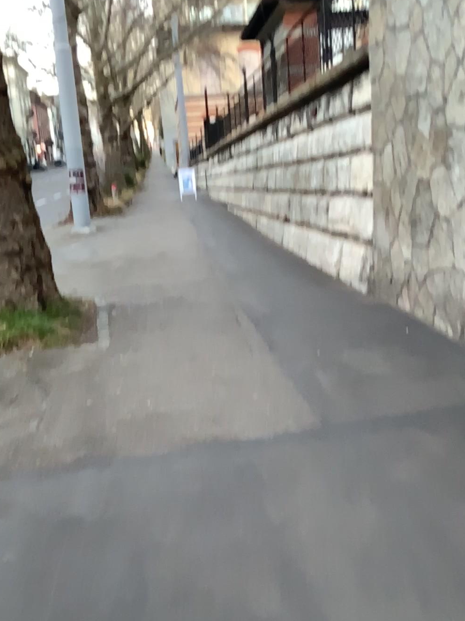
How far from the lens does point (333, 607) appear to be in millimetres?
2433

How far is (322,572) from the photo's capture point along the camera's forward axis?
2649 millimetres

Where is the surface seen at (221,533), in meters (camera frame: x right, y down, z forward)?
(-0.05, 0.92, 3.01)

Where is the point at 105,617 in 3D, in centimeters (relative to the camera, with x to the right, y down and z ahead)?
(-44, 106, 249)

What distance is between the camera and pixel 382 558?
270cm

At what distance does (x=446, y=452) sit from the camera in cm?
361

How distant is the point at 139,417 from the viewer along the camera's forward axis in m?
4.56

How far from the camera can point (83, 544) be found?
302 centimetres

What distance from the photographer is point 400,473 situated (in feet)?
11.2

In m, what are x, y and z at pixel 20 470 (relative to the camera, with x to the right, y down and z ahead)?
(-1.13, 0.85, 3.93)

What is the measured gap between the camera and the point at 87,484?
364 cm

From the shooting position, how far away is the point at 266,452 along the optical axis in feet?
12.6
